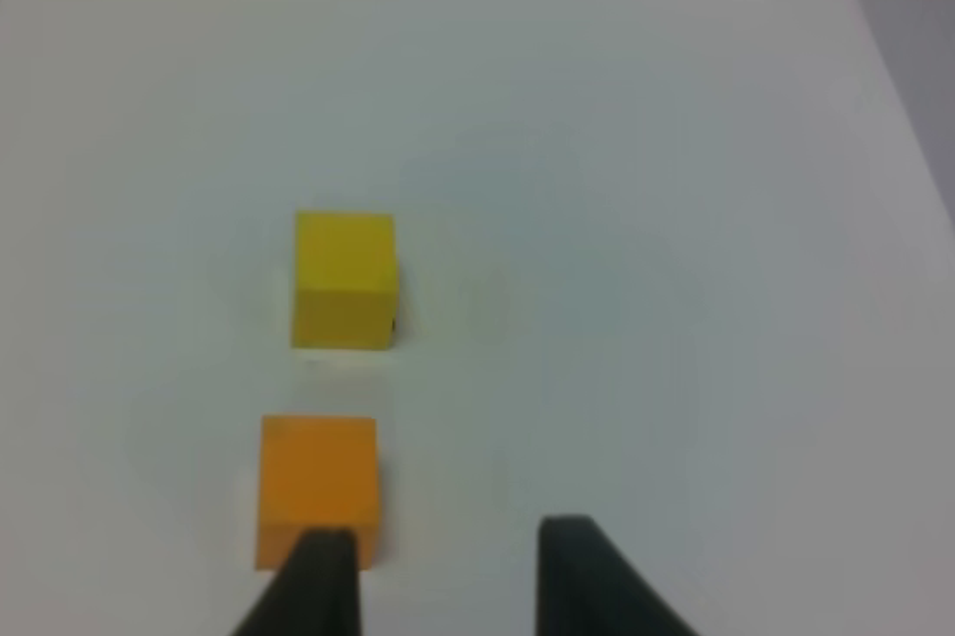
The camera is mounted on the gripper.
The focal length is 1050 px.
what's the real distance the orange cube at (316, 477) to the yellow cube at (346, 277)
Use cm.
Roughly 8.6 cm

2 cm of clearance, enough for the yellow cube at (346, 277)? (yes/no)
No

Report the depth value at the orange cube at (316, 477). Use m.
Roughly 0.355 m

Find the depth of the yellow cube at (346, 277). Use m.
Roughly 0.406 m

